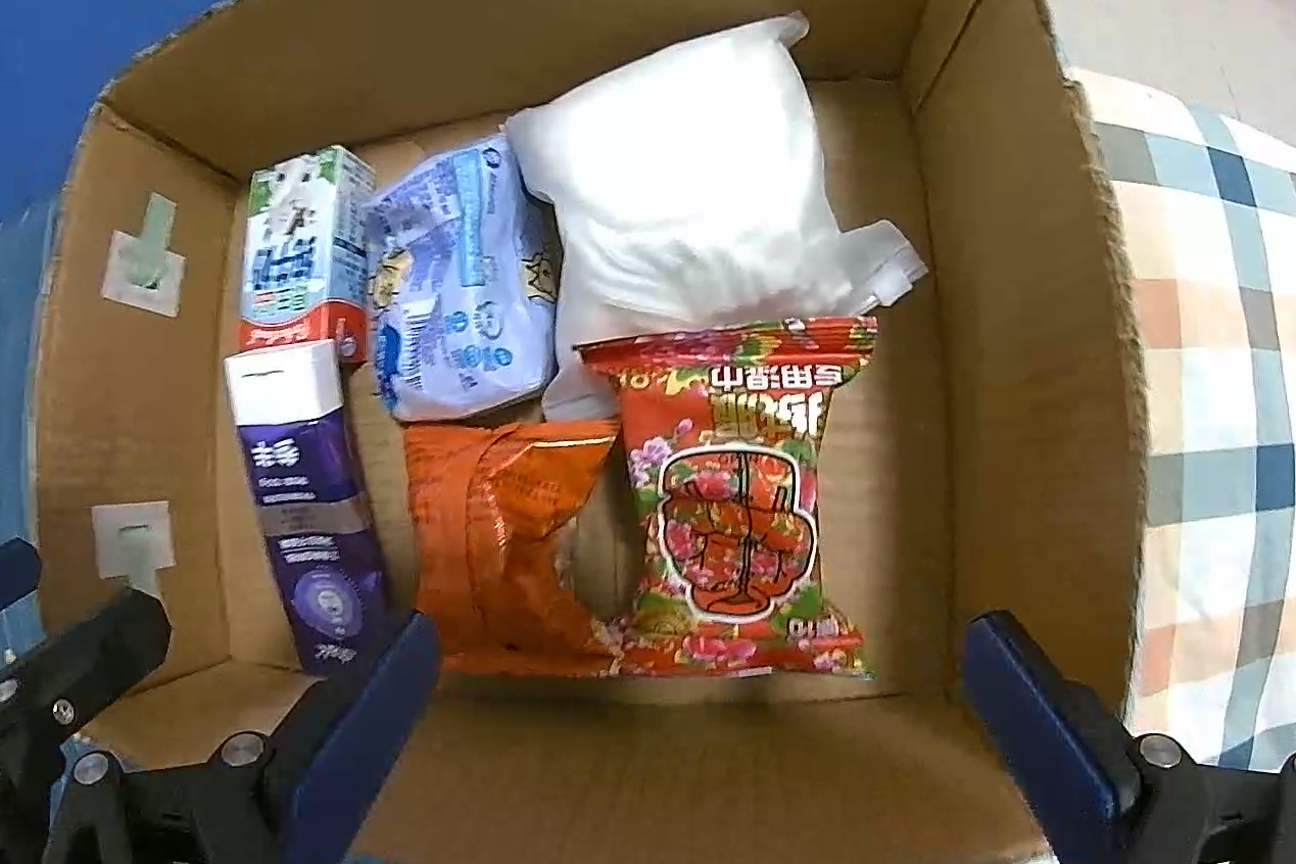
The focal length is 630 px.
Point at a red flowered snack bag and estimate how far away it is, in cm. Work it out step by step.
Position in the image: (745, 507)
Opposite edges: (729, 329), (735, 676)
Span in pixels = √((735 − 729)² + (676 − 329)²) = 347 px
Real span ≈ 11.0 cm
Distance from the camera = focal length × real span / span in pixels = 630 × 11.0 / 347 = 20.0 cm
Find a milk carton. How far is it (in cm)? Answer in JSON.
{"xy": [305, 249], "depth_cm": 20.0}
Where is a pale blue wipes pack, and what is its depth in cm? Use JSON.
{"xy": [463, 291], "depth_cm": 19.6}
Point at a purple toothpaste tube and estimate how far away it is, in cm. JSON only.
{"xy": [305, 507], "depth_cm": 20.2}
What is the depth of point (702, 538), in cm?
19.3
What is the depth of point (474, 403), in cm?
19.9
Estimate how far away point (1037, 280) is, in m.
0.149
